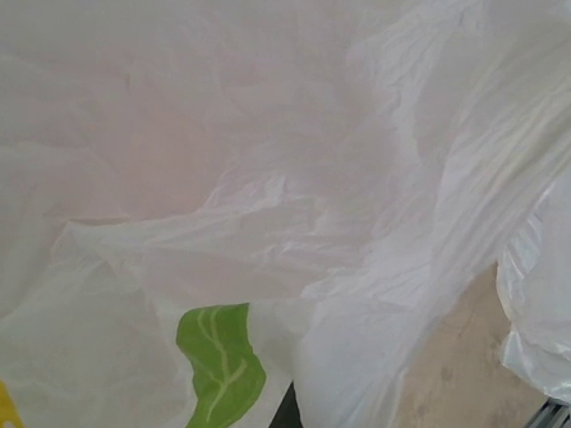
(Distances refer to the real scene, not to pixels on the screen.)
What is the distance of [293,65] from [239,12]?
47mm

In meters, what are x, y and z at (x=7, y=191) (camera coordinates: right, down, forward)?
(-0.117, -0.010, 0.217)

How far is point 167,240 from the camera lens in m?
0.26

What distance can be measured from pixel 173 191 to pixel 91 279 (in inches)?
2.52

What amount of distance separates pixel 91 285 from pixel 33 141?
0.07m

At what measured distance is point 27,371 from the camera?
0.22 meters

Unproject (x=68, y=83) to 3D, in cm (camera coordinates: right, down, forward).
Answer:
(-10.2, -6.2, 24.1)

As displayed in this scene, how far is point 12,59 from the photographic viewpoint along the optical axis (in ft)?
0.74

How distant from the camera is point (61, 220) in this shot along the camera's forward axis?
23.3 cm

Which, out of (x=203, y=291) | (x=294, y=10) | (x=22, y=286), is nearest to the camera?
(x=22, y=286)

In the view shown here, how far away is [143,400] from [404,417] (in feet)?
0.84

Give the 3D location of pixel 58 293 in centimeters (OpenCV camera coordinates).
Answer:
(-10.0, 3.5, 22.7)

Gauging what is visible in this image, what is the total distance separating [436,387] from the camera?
0.46 meters

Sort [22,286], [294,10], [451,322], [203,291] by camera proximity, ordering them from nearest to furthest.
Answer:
1. [22,286]
2. [203,291]
3. [294,10]
4. [451,322]

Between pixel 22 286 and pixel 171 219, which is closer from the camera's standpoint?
pixel 22 286

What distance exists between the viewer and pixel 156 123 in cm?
27.2

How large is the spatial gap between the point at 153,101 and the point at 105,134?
1.35 inches

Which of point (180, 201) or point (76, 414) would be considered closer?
point (76, 414)

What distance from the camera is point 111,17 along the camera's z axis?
257 mm

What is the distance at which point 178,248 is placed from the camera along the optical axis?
9.95 inches

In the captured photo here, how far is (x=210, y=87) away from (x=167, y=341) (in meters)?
0.14

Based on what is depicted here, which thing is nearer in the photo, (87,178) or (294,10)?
(87,178)

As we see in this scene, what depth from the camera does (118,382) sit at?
0.24 meters
